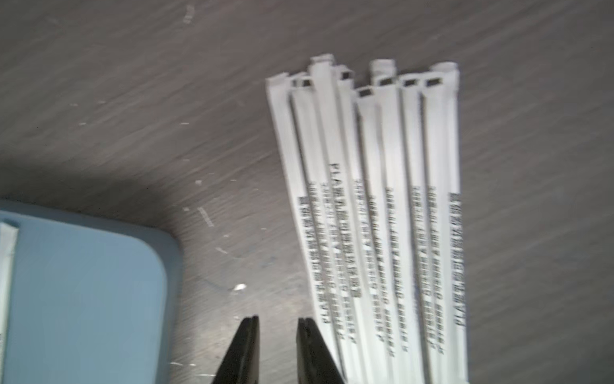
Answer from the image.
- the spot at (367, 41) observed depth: 18.0 cm.
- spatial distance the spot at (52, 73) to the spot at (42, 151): 5.5 cm.
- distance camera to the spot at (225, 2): 17.4 cm.
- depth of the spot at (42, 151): 18.7 cm.
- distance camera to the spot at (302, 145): 18.9 cm.
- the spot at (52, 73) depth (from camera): 17.9 cm.
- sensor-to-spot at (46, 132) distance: 18.5 cm.
